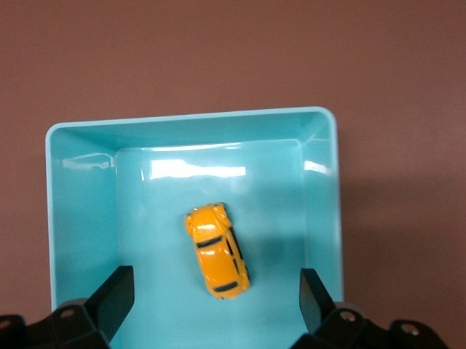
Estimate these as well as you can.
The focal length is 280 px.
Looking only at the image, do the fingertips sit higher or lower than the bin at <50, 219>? In the image, the fingertips appear lower than the bin at <50, 219>.
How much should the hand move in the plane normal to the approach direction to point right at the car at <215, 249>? Move the gripper 10 mm left and 22 mm down.
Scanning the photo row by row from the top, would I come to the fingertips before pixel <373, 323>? Yes.
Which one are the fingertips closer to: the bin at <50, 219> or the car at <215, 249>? Looks like the car.
